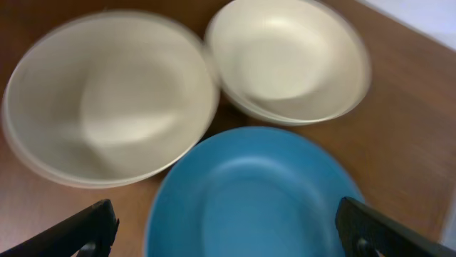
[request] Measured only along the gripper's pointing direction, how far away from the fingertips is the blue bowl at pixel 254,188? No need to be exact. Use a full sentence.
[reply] The remaining forward travel before the fingers are even with the blue bowl at pixel 254,188 is 13 cm.
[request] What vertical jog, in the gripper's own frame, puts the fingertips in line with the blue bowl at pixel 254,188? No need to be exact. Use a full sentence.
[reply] In the gripper's frame, the vertical correction needed to align with the blue bowl at pixel 254,188 is 10 cm down.
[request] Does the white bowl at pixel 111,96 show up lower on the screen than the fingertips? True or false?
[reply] False.
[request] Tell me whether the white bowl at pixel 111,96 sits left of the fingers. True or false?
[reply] True.
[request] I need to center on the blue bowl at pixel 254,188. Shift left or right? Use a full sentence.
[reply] The blue bowl at pixel 254,188 is positioned to the gripper's right.
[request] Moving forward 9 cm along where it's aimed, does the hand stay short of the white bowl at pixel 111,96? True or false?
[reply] True.
